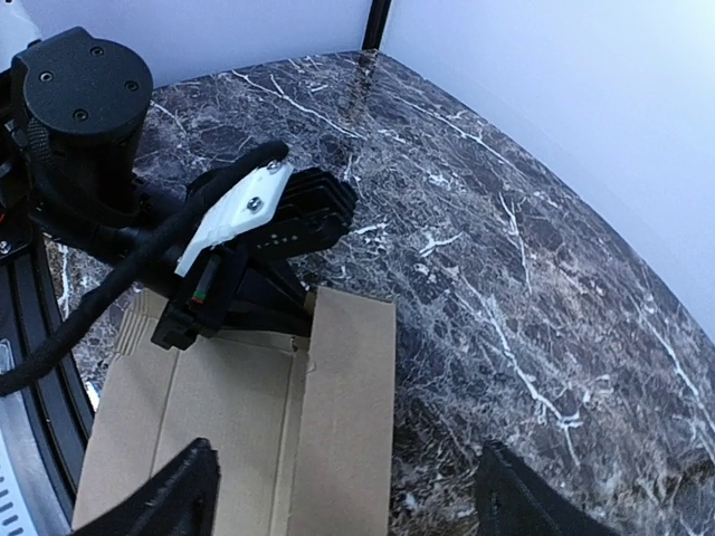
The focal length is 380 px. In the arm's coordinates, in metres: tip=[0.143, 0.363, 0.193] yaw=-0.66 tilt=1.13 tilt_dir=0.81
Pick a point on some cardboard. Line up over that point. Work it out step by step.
Cardboard: at (251, 391)
Spot straight below the gripper: (315, 489)
Gap right in the image ~ -0.040 m
Gap up in the image ~ 0.081 m
Image right, in the arm's axes = (cos(yaw), sin(yaw)) = (cos(-0.66), sin(-0.66)) = (0.790, -0.613)
Image up, in the arm's axes = (-sin(yaw), cos(yaw)) = (0.613, 0.790)
Move = gap right * image right + gap up * image up = -0.040 * (0.790, -0.613) + 0.081 * (0.613, 0.790) = (0.018, 0.089) m
Target = tip + move = (0.143, 0.363) + (0.018, 0.089) = (0.161, 0.452) m
Length of the move = sqrt(0.018**2 + 0.089**2) = 0.091 m
Lined up before the move (within 0.02 m)? 0.091 >= 0.02, so no
